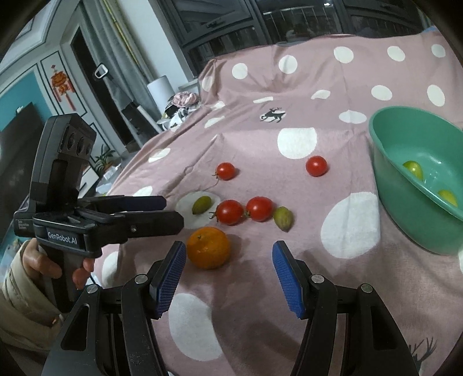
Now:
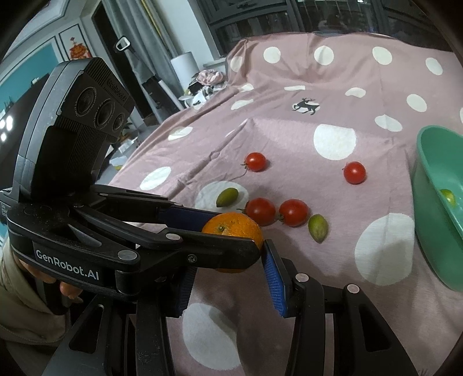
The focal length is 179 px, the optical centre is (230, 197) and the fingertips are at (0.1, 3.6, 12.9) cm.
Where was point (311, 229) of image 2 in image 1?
[276, 220]
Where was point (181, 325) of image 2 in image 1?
[167, 320]
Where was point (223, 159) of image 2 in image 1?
[196, 172]
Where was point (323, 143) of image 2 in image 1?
[286, 145]
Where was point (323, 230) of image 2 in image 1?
[287, 219]
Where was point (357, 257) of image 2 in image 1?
[323, 238]
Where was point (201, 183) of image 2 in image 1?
[178, 195]
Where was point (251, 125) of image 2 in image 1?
[221, 139]
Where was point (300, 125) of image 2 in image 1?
[265, 133]
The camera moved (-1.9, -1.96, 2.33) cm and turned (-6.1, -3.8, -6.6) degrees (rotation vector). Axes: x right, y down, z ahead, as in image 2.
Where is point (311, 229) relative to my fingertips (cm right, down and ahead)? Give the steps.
Same point in image 1: (276, 220)
Lens distortion: too large to triangulate
Depth ≈ 15.5 cm
Right of the camera ≈ 7.7 cm
Down from the camera ≈ 2.9 cm
Offset = (right, down, depth) - fingertips = (7.7, 2.9, 15.5) - (0.1, 3.6, 12.9) = (7.6, -0.7, 2.6) cm
If I closed now, would that point be between the fingertips? no
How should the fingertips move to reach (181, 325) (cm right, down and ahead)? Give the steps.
Same point in image 1: (167, 320)
Lens distortion: too large to triangulate
Depth ≈ 13.0 cm
Right of the camera ≈ -4.5 cm
Down from the camera ≈ 11.8 cm
Offset = (right, down, depth) - fingertips = (-4.5, 11.8, 13.0) - (0.1, 3.6, 12.9) = (-4.6, 8.2, 0.1) cm
If I closed now, would that point be between the fingertips? no
